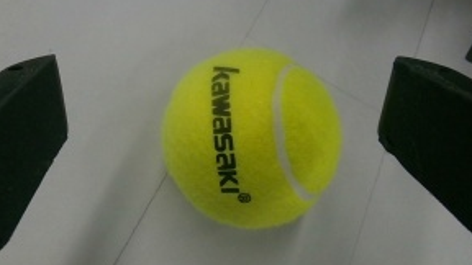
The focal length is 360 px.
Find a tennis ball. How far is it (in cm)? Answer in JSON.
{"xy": [251, 138], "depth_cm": 10.5}
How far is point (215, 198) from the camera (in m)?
0.112
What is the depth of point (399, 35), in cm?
21.4
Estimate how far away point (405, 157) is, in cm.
8.6
